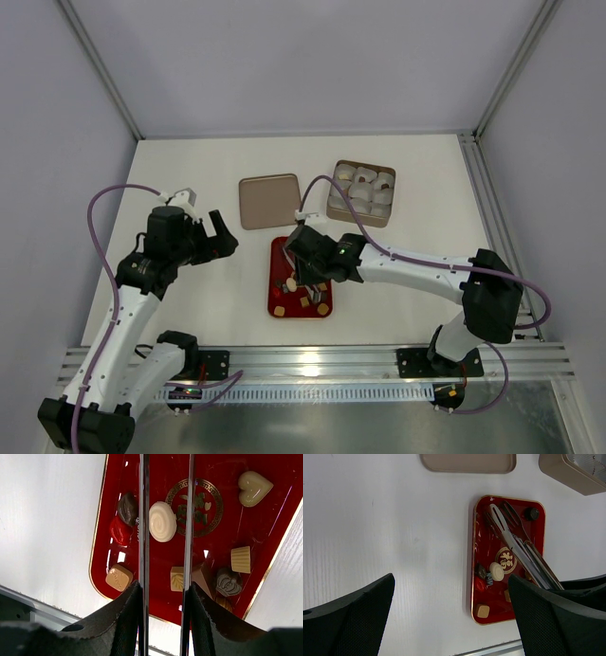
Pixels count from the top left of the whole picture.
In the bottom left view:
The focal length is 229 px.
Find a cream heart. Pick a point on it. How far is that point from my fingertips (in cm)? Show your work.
Where the fingertips would meet: at (164, 588), depth ~ 14.9 cm
Cream heart: at (254, 486), depth ~ 18.5 cm
Ahead = object depth - fingertip depth = 18.5 - 14.9 = 3.6 cm
Right of the fingertips ~ 7.2 cm
Down from the fingertips ~ -7.8 cm
Distance = sqrt(ahead**2 + right**2 + down**2) = sqrt(3.6**2 + 7.2**2 + (-7.8)**2) = 11.2 cm
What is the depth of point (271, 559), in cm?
19.4
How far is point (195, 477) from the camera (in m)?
0.202
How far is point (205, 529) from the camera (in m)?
0.217
